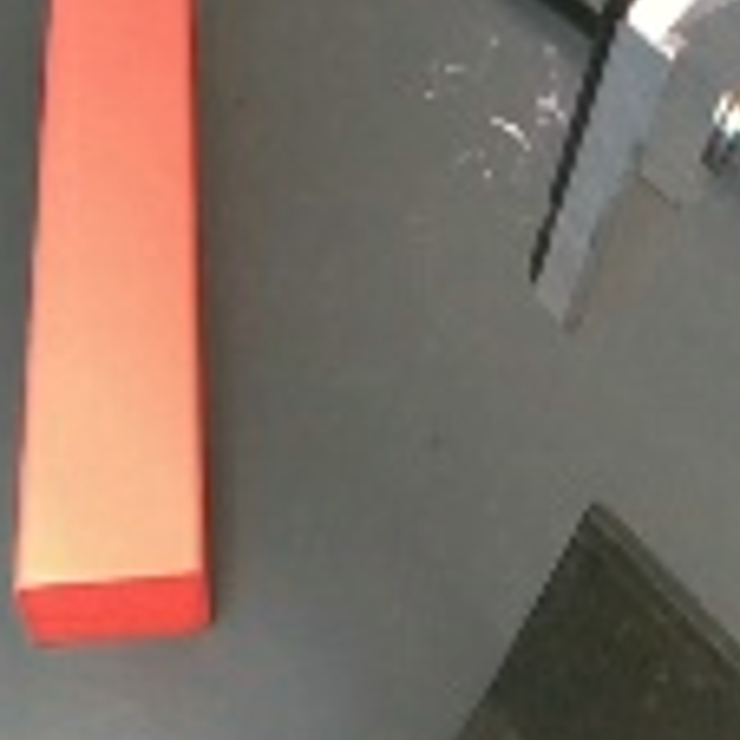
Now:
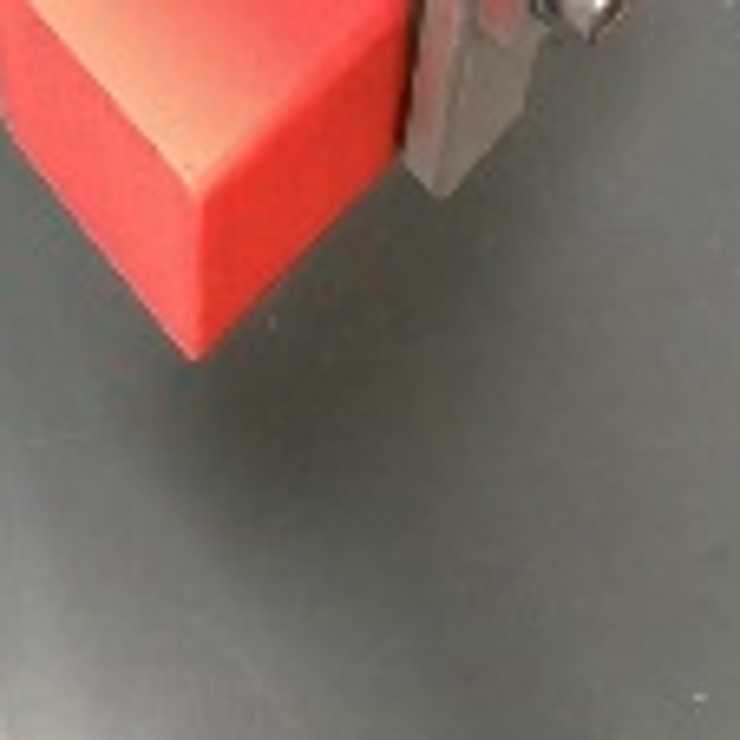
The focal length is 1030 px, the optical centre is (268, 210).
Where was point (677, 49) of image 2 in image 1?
[333, 68]
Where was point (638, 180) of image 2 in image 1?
[323, 185]
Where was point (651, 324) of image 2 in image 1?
[354, 292]
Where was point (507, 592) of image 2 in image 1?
[288, 545]
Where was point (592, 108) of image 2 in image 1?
[278, 143]
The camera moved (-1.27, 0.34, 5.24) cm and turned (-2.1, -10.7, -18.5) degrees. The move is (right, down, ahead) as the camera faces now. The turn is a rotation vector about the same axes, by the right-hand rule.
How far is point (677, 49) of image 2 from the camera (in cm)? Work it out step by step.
Match in image 1: (333, 68)
Lens distortion: small, but non-square pixels can throw off triangulation
Estimated depth ≈ 25.2 cm
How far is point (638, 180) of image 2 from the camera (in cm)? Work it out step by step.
Match in image 1: (323, 185)
Lens distortion: small
Corrected for the turn = (323, 185) rotated by (2.1, 10.7, 18.5) degrees = (528, 197)
Disparity in x = 528 − 638 = -110 px
Pixels from centre = 528 − 268 = 260 px
Depth = (focal length × move right − pixels from centre × move ahead) / disparity = (1030 × (-1.27) − 260 × 5.24) / (-110) = (-1308.1 − 1362.4) / (-110) = -2670.5 / (-110) = 24.3 cm
